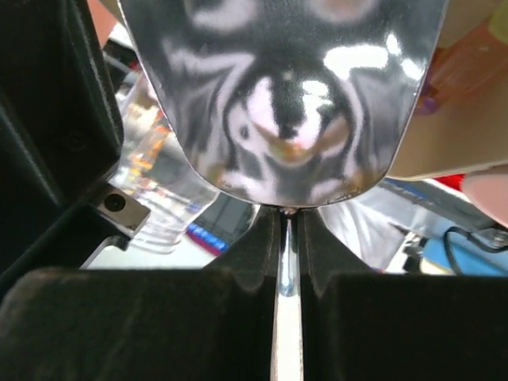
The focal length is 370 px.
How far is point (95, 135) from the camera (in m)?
0.101
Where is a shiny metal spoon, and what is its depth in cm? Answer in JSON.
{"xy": [285, 46], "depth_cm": 8.0}
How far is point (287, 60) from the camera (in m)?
0.082
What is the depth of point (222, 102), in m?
0.090
